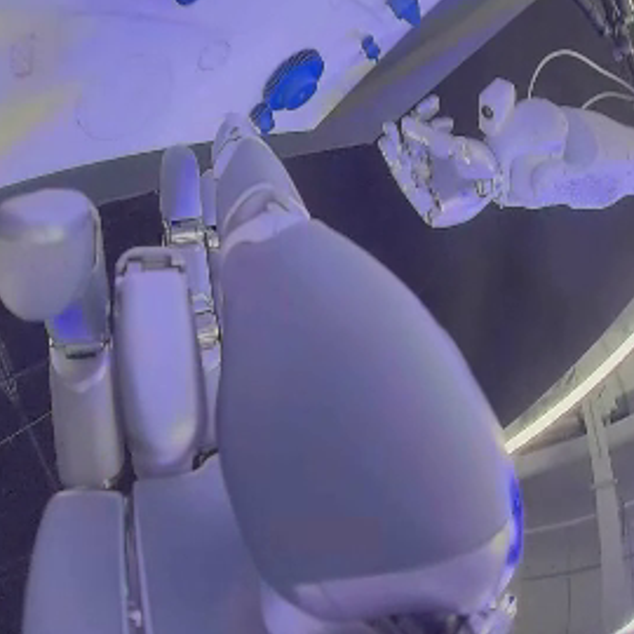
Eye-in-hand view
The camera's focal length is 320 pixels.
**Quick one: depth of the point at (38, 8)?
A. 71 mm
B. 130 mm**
A.

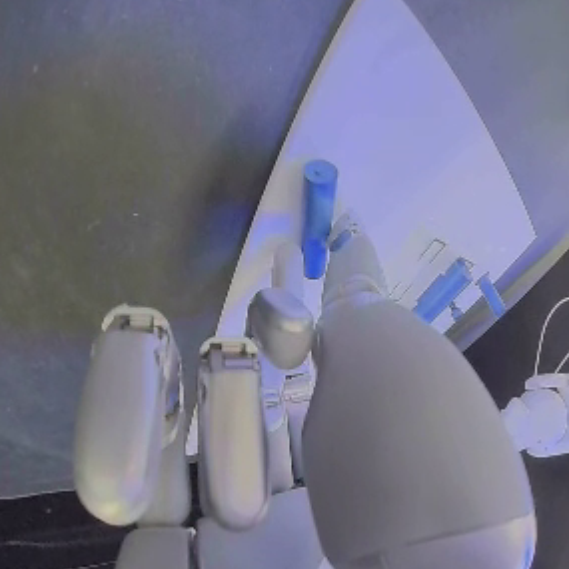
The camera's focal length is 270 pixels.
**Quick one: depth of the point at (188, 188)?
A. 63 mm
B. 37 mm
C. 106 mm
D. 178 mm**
C.

